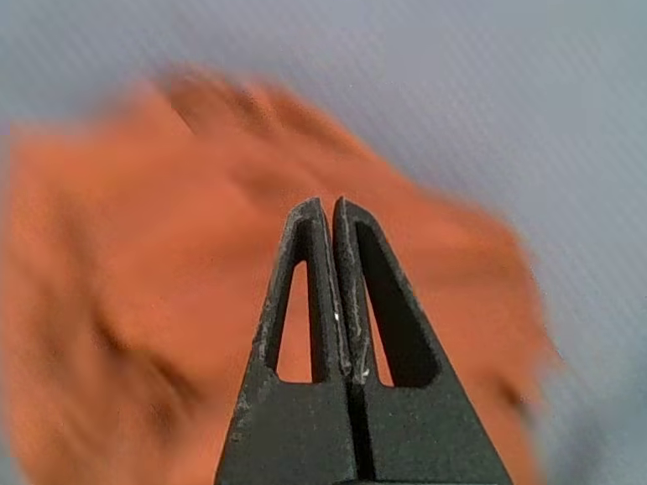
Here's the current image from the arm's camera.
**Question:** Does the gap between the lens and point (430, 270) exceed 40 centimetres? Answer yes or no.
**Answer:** No.

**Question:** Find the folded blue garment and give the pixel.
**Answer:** No folded blue garment visible.

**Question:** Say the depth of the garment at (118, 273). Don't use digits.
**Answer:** Twenty-four centimetres.

